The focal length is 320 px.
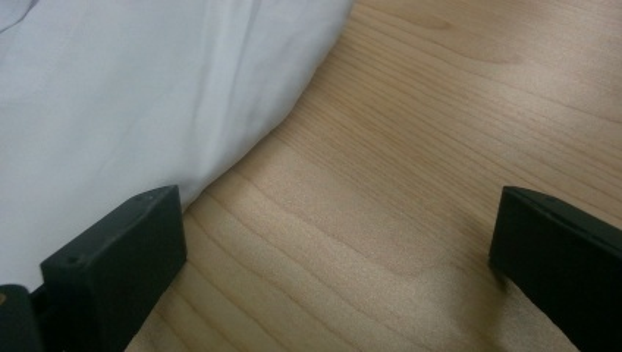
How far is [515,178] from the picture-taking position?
107 mm

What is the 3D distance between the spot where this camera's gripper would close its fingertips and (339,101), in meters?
0.036

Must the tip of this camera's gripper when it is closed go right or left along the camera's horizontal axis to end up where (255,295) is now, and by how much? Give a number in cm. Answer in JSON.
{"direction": "left", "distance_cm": 2.4}

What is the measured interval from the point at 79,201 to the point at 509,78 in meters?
0.160

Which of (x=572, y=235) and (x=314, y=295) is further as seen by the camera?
(x=314, y=295)

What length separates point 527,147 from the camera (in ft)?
0.369

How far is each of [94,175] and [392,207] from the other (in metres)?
0.095

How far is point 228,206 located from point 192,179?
15 mm

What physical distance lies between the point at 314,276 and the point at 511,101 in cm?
10.0

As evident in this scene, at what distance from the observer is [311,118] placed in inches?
4.66

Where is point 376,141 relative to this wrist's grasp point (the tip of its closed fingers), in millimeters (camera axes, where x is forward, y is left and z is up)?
(1, -15, 19)

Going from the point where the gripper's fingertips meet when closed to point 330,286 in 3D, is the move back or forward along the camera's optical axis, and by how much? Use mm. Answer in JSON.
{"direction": "back", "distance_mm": 22}

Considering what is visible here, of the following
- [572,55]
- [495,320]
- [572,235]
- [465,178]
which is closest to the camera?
[572,235]

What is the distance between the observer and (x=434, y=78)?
128mm

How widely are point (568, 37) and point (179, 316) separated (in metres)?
0.186

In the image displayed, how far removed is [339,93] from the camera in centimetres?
12.4

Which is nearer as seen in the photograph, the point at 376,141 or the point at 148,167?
the point at 148,167

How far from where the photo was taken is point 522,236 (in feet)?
0.240

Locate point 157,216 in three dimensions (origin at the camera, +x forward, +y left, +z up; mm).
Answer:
(69, 33, -9)

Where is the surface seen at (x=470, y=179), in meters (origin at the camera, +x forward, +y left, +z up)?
(0.106, -0.054, -0.001)

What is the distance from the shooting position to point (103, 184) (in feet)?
0.315

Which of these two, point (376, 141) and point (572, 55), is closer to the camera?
point (376, 141)

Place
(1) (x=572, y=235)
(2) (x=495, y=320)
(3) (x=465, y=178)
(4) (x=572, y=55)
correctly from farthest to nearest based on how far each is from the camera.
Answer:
(4) (x=572, y=55) → (3) (x=465, y=178) → (2) (x=495, y=320) → (1) (x=572, y=235)

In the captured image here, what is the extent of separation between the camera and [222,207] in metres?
0.102

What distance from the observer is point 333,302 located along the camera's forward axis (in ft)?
0.290

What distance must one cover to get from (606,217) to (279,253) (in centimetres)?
10.3

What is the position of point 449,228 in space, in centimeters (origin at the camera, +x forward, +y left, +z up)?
(9.9, -4.3, -1.6)
